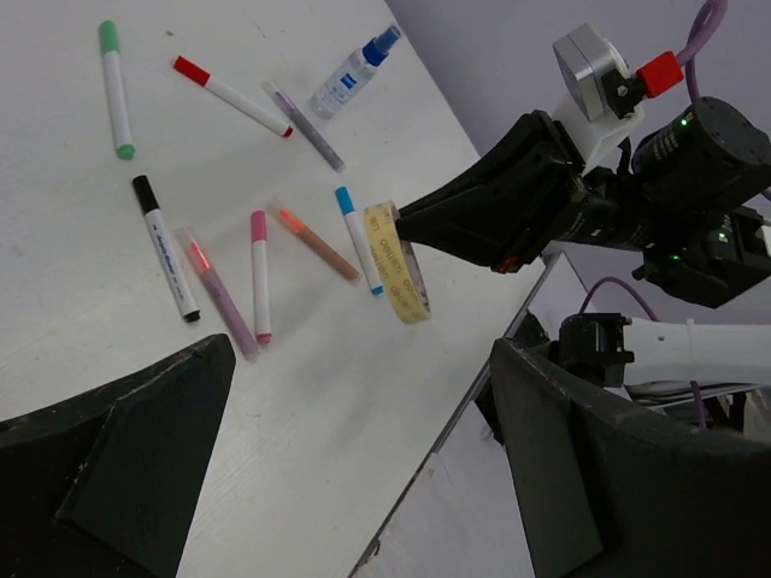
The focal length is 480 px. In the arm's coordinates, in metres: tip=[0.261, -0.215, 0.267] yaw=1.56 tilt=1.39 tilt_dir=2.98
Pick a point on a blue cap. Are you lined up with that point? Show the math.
Blue cap: at (376, 51)
Going straight down, the gripper lands at: (134, 438)
Offset right in the image ≈ 0.112 m
Offset up in the image ≈ 0.367 m
Image right, in the arm's axes = (cos(yaw), sin(yaw)) = (cos(1.56), sin(1.56)) = (0.011, 1.000)
Image up, in the arm's axes = (-sin(yaw), cos(yaw)) = (-1.000, 0.011)
Move = offset right * image right + offset up * image up = 0.112 * (0.011, 1.000) + 0.367 * (-1.000, 0.011) = (-0.366, 0.116) m
Target = tip + move = (0.261, -0.215) + (-0.366, 0.116) = (-0.105, -0.099) m
Length of the move = sqrt((-0.366)^2 + 0.116^2) = 0.384 m
Lined up (within 0.02 m)? 0.384 >= 0.02, so no
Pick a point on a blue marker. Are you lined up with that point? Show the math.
Blue marker: at (343, 199)
Going straight down, the gripper lands at: (134, 438)
Offset right in the image ≈ 0.153 m
Offset up in the image ≈ 0.266 m
Image right, in the arm's axes = (cos(yaw), sin(yaw)) = (cos(1.56), sin(1.56)) = (0.011, 1.000)
Image up, in the arm's axes = (-sin(yaw), cos(yaw)) = (-1.000, 0.011)
Move = offset right * image right + offset up * image up = 0.153 * (0.011, 1.000) + 0.266 * (-1.000, 0.011) = (-0.264, 0.156) m
Target = tip + move = (0.261, -0.215) + (-0.264, 0.156) = (-0.003, -0.059) m
Length of the move = sqrt((-0.264)^2 + 0.156^2) = 0.307 m
Lined up (within 0.02 m)? 0.307 >= 0.02, so no
